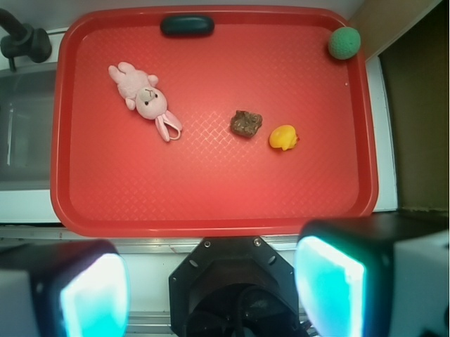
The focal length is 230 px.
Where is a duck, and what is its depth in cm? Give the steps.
Pixel: (283, 137)
Opposite edges: (269, 137), (297, 137)
Size in pixels = 297 − 269 = 28 px
Physical size ≈ 3.5 cm
Distance = focal length × physical size / size in pixels = 230 × 3.5 / 28 = 28.8 cm
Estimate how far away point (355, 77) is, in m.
0.301
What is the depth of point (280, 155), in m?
0.297
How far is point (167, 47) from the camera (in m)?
0.305
